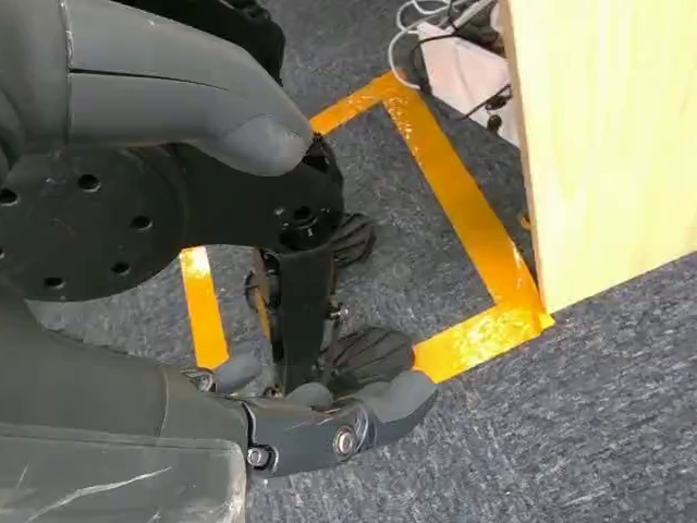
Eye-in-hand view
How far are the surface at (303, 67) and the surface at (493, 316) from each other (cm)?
75.9

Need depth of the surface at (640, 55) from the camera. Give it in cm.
36.4

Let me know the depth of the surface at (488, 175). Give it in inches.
32.4

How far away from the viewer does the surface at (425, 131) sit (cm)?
91.2

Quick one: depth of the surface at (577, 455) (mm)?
604

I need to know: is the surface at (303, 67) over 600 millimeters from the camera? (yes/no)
yes

